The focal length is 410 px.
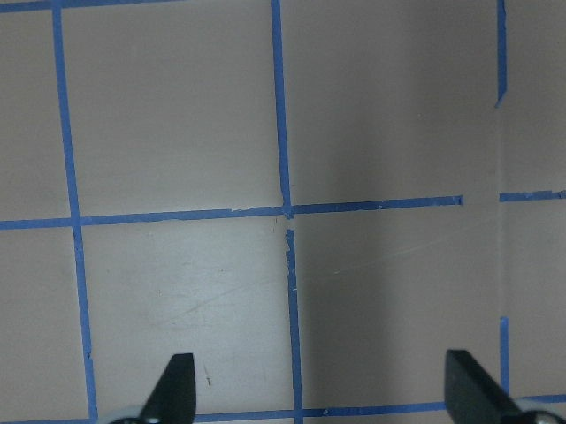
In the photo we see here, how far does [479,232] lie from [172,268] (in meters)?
0.35

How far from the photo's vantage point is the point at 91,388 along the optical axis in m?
0.48

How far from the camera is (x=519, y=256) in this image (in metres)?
0.46

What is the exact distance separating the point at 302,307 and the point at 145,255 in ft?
0.62

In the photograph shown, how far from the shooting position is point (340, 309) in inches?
18.49

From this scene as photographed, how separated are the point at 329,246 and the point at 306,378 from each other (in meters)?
0.16

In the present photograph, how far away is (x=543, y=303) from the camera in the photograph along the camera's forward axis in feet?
1.53

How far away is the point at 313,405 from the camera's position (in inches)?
18.85

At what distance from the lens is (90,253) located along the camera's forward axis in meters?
0.47

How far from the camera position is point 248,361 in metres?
0.47

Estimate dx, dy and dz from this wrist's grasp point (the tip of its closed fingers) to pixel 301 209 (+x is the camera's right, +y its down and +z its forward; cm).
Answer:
(0.5, -6.2, 30.1)

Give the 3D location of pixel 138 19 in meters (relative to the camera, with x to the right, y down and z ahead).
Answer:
(-0.160, -0.212, 0.447)

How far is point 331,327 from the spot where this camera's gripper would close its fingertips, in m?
0.32

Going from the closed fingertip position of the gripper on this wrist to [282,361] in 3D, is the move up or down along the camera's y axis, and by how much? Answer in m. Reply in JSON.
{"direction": "down", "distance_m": 0.114}

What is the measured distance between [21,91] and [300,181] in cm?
32.5

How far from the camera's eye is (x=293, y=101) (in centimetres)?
45.2

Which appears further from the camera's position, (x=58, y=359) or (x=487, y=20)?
(x=58, y=359)

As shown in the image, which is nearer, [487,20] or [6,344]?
[487,20]

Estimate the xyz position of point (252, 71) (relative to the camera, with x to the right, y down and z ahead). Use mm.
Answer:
(-36, -157, 450)

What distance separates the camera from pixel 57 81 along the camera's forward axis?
0.45 m

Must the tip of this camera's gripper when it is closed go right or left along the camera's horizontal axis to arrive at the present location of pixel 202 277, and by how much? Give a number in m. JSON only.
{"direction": "left", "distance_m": 0.107}

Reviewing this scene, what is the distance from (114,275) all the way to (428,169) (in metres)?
0.37

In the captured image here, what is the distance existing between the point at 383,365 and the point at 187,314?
0.764 feet

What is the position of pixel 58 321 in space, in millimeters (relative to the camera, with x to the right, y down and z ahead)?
(-262, 124, 473)
